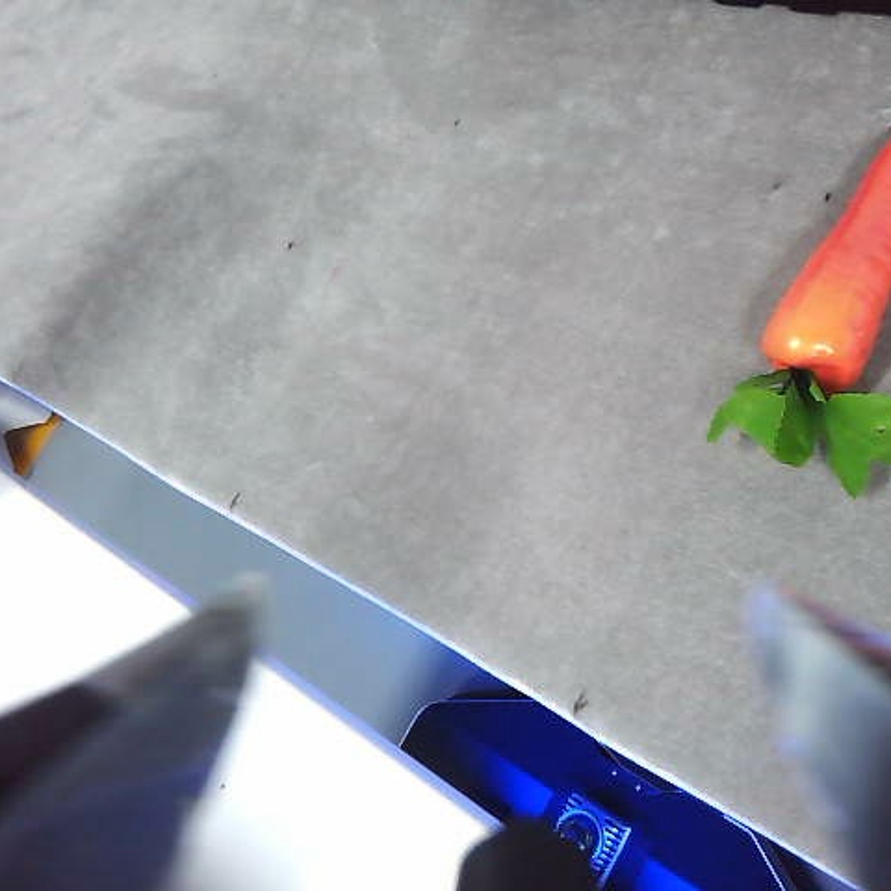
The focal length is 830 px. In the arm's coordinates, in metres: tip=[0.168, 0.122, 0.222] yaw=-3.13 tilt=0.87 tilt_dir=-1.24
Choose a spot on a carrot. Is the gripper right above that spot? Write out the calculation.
Carrot: at (823, 329)
Spot straight below the gripper: (706, 743)
Error right in the image ≈ 0.064 m
Error up in the image ≈ 0.145 m
Image right, in the arm's axes = (cos(yaw), sin(yaw)) = (cos(-3.13), sin(-3.13)) = (-1.000, -0.012)
Image up, in the arm's axes = (-sin(yaw), cos(yaw)) = (0.012, -1.000)
Move = error right * image right + error up * image up = 0.064 * (-1.000, -0.012) + 0.145 * (0.012, -1.000) = (-0.062, -0.146) m
Target = tip + move = (0.168, 0.122) + (-0.062, -0.146) = (0.106, -0.024) m
Length of the move = sqrt((-0.062)^2 + (-0.146)^2) = 0.159 m
Lined up (within 0.02 m)? 0.159 >= 0.02, so no
